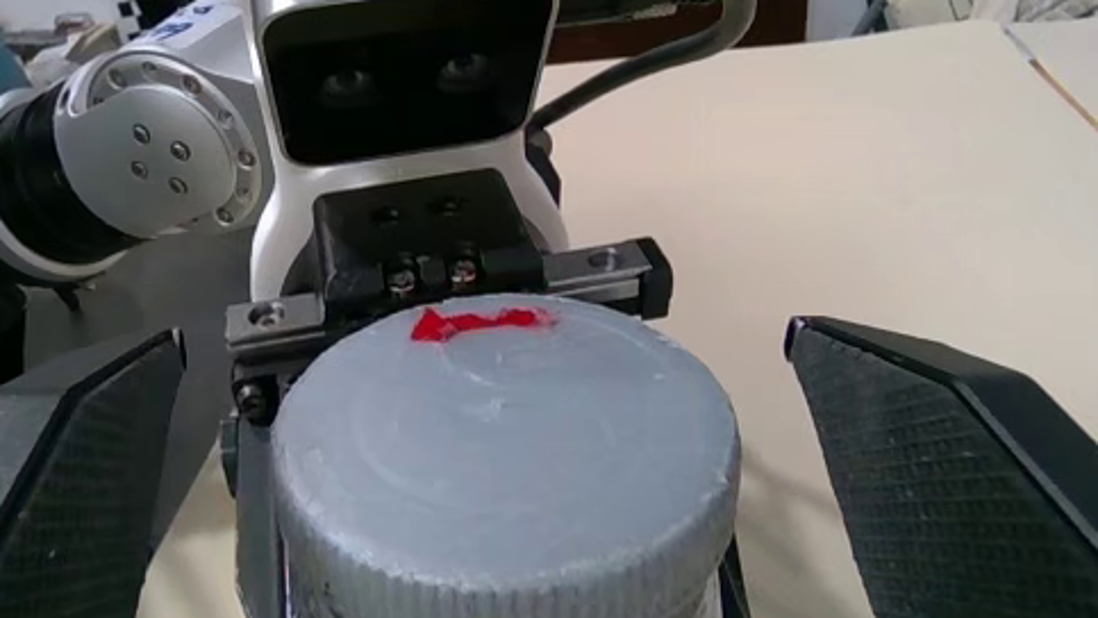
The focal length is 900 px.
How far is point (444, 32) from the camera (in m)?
0.120
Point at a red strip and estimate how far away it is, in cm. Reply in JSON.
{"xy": [430, 330], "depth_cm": 10.3}
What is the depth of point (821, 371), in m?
0.096
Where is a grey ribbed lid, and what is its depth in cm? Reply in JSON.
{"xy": [503, 491], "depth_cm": 7.9}
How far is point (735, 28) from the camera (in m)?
0.157
